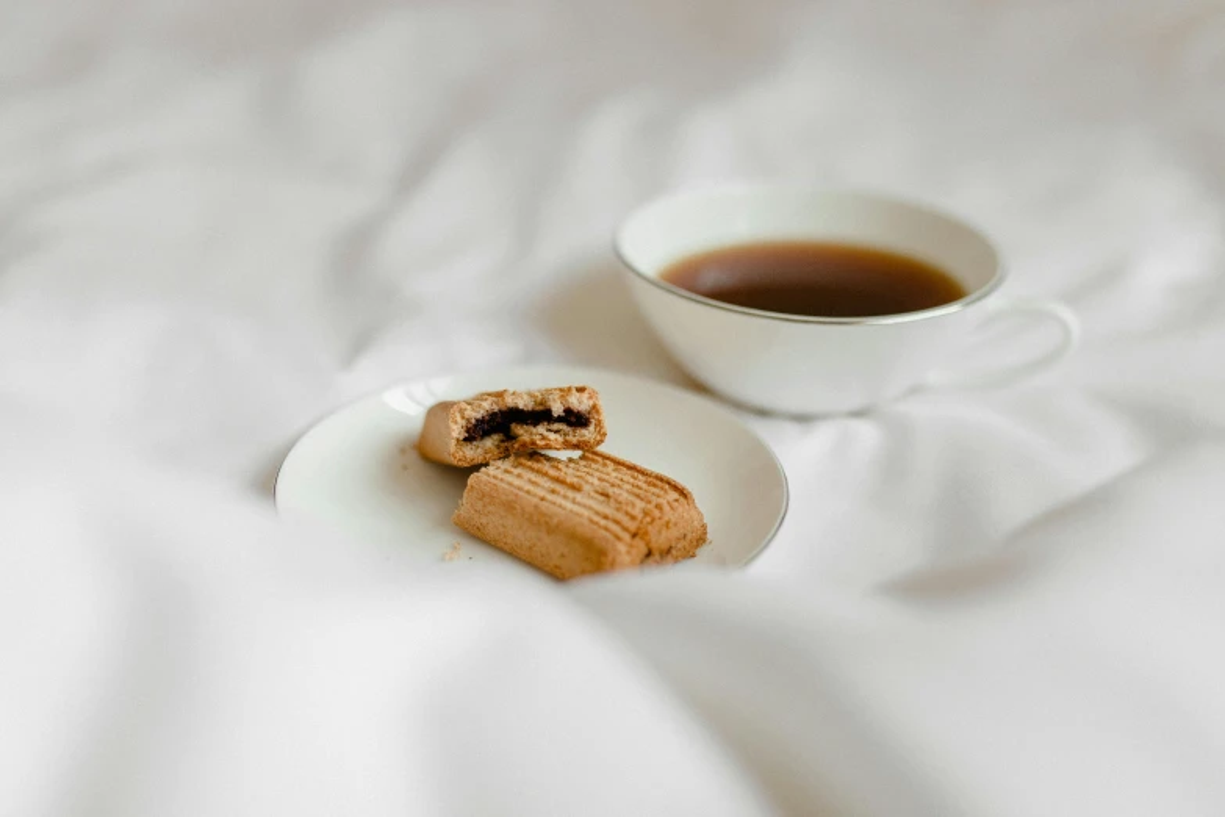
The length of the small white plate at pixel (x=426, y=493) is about 12.5 cm.
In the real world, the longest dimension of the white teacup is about 12.5 cm.
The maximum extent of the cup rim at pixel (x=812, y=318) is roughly 10.7 cm.
